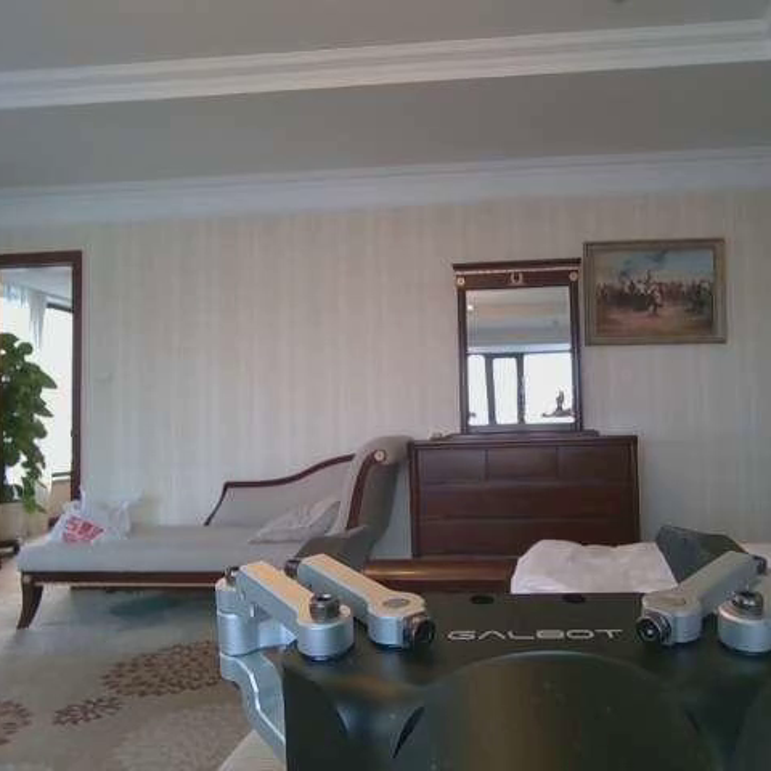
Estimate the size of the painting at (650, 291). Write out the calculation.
Physical size ≈ 77.1 cm
Opposite edges: (585, 293), (723, 290)
Size in the image = √((723 − 585)² + (293 − 290)²) = 138 px
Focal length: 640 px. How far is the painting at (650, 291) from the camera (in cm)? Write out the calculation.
Distance from the camera = focal length × physical size ÷ size in the image = 640 × 77.1 ÷ 138 = 357.6 cm
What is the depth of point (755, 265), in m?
3.530
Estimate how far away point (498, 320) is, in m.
3.561
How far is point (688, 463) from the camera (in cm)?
350.2
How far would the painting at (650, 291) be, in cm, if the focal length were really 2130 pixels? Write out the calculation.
Distance from the camera = focal length × physical size ÷ size in the image = 2130 × 77.1 ÷ 138 = 1190.0 cm
